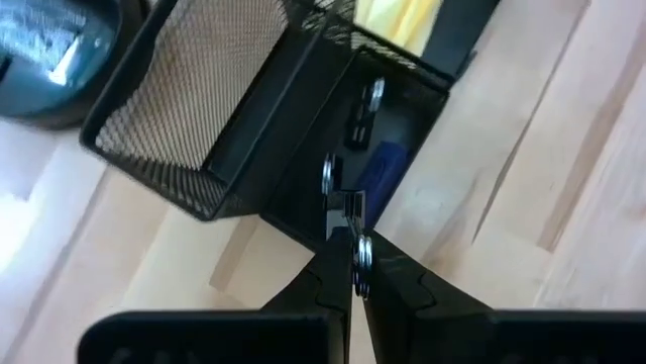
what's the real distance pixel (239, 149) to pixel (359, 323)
I get 13.3 centimetres.
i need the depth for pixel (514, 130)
19.9 centimetres.
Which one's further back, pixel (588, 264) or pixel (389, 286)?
Pixel (588, 264) is more distant.
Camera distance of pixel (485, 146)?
20.0 centimetres from the camera.
